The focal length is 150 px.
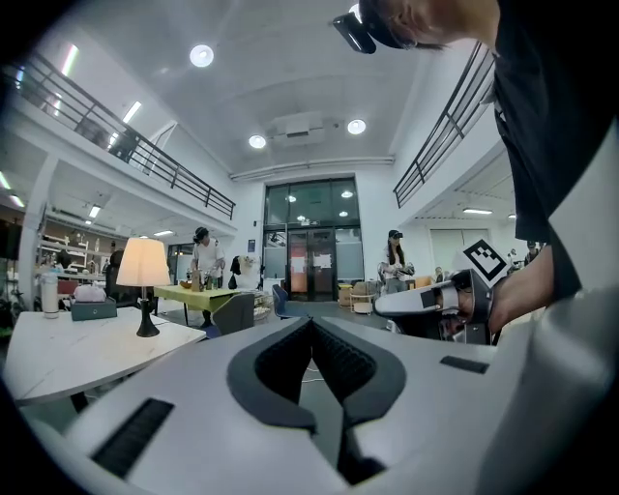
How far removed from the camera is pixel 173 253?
568.6 cm

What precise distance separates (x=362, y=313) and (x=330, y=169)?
188.74 inches

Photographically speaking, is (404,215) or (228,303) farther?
(404,215)

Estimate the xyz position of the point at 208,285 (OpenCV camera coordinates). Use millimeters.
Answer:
(-1407, 550, 1781)

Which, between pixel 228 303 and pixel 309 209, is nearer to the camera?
pixel 228 303

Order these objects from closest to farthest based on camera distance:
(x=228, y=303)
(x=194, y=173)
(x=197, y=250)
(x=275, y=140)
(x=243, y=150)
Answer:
1. (x=228, y=303)
2. (x=197, y=250)
3. (x=194, y=173)
4. (x=275, y=140)
5. (x=243, y=150)

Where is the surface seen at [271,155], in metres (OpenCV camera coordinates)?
(-1.389, -3.383, 4.806)

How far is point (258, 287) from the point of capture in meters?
4.470

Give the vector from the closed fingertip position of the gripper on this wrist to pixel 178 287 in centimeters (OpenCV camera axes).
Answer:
(-185.4, 52.9, 151.6)

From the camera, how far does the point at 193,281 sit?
1.539 meters

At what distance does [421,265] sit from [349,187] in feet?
12.229

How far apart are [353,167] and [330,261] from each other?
355.2 centimetres

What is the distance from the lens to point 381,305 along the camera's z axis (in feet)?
0.536

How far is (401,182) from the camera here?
3.928m

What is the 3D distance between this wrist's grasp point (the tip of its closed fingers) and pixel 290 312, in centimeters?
208.0

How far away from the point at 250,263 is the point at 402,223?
5079 millimetres

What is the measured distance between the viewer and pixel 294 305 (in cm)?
420.9

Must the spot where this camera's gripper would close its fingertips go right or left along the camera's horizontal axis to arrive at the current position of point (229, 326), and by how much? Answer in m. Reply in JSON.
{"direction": "left", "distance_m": 0.651}

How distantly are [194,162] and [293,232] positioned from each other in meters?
3.920

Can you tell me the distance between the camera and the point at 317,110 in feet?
10.647

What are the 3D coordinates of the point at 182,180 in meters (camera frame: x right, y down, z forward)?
(-3.399, -1.785, 3.002)

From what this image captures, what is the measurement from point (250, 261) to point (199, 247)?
2683 millimetres

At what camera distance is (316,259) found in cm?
489.6

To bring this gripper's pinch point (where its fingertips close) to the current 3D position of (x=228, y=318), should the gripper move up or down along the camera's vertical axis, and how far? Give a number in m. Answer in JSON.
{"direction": "down", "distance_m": 0.524}

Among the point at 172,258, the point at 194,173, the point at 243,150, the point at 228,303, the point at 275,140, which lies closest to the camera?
the point at 228,303

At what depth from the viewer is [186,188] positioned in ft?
10.395

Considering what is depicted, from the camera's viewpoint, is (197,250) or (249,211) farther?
(249,211)
